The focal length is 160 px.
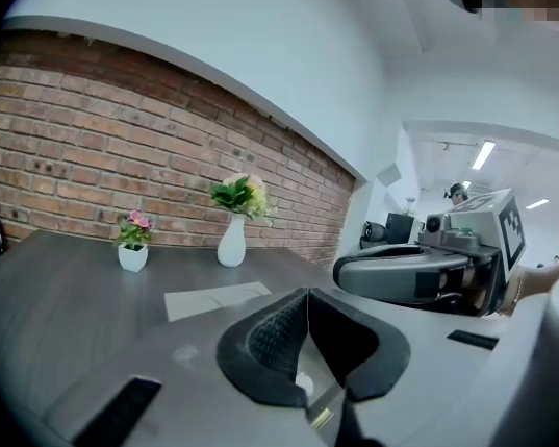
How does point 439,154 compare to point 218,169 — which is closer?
point 218,169

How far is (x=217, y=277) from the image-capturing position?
0.480m

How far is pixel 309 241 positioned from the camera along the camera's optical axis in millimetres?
1104

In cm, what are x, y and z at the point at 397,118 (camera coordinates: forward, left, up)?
(102.9, -106.7, 98.0)

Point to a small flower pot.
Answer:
(133, 255)

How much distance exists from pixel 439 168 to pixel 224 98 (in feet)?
14.075

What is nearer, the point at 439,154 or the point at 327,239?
the point at 327,239

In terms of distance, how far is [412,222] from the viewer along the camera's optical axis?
4.396 feet

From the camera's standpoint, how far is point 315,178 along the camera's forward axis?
0.985 metres

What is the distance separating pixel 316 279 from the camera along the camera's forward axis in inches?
24.56

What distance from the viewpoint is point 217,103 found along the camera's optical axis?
52.4cm

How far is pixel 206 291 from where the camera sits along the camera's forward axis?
329 mm

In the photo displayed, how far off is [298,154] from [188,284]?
2.618ft

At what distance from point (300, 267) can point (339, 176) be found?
811 mm

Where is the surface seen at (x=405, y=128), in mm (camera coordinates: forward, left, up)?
(1105, -1233, 947)

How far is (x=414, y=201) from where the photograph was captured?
5.132 ft

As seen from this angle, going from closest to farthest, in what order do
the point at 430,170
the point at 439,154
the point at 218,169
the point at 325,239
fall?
the point at 218,169 < the point at 325,239 < the point at 439,154 < the point at 430,170

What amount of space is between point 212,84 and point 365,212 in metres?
1.338
